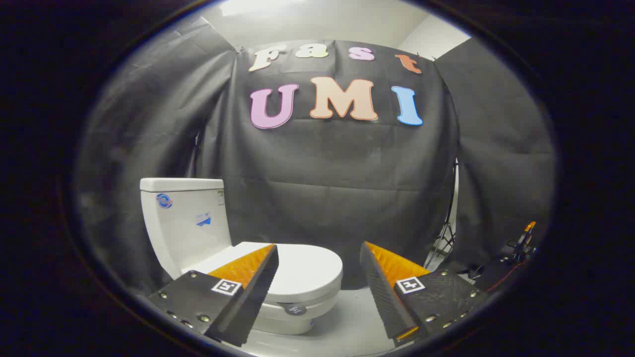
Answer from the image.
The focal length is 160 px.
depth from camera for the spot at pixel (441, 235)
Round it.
0.77 m
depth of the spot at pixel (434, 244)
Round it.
0.79 m
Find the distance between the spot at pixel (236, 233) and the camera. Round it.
0.85 m
